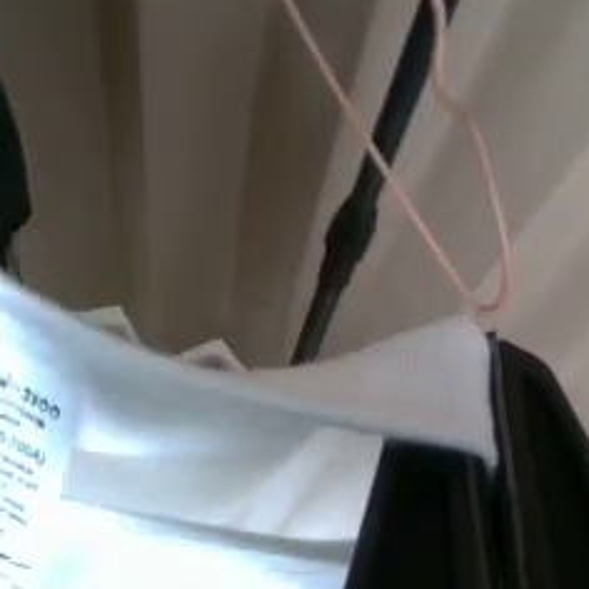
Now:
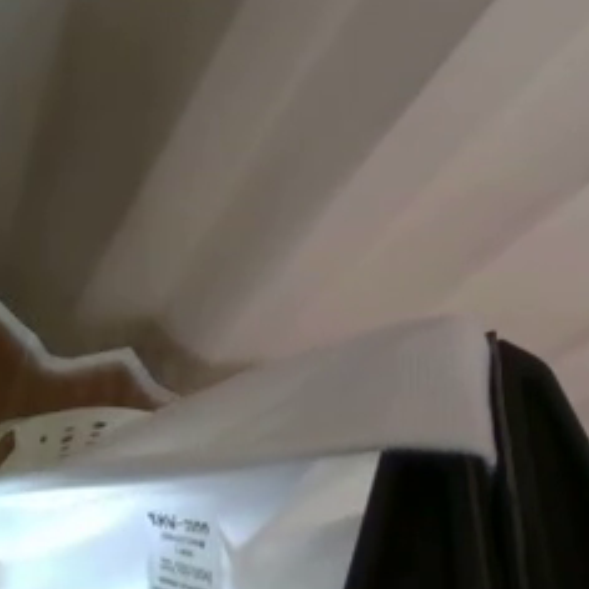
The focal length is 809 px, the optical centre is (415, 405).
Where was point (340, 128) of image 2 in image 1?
out of view
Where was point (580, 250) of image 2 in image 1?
out of view
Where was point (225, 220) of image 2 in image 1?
[555, 288]
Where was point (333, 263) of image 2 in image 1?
out of view
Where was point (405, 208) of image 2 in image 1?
out of view
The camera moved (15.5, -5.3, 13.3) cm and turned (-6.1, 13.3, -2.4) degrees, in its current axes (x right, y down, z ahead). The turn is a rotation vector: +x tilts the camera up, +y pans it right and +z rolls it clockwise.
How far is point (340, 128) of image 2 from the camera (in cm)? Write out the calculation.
Match in image 1: out of view, so can't triangulate
Depth by eye ≈ 71.5 cm
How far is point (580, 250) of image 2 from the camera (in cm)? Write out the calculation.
Match in image 1: out of view, so can't triangulate
Depth by eye ≈ 82.0 cm
